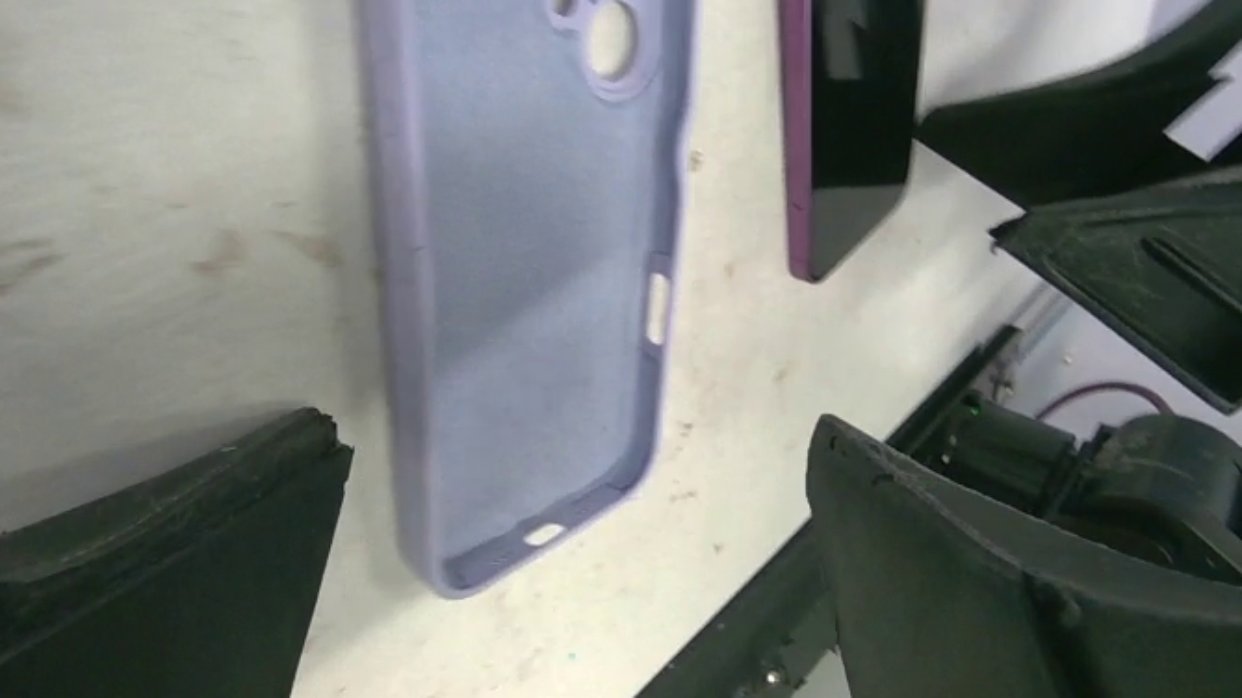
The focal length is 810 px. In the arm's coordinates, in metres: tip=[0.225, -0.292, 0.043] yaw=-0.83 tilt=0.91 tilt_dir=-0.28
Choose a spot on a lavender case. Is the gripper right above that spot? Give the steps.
Lavender case: pixel (530, 145)
Spot straight below the gripper: (448, 365)
Gap right in the picture ≈ 0.024 m
Gap up in the picture ≈ 0.043 m
Picture right, in the arm's axes = (cos(yaw), sin(yaw)) = (cos(-0.83), sin(-0.83)) = (0.675, -0.738)
Picture up, in the arm's axes = (-sin(yaw), cos(yaw)) = (0.738, 0.675)
Move = gap right × picture right + gap up × picture up = 0.024 × (0.675, -0.738) + 0.043 × (0.738, 0.675) = (0.048, 0.011) m
Goal = tip + move = (0.225, -0.292) + (0.048, 0.011) = (0.273, -0.281) m
Length of the move = √(0.048² + 0.011²) = 0.049 m
Lined up (within 0.02 m)? 0.049 ≥ 0.02, so no
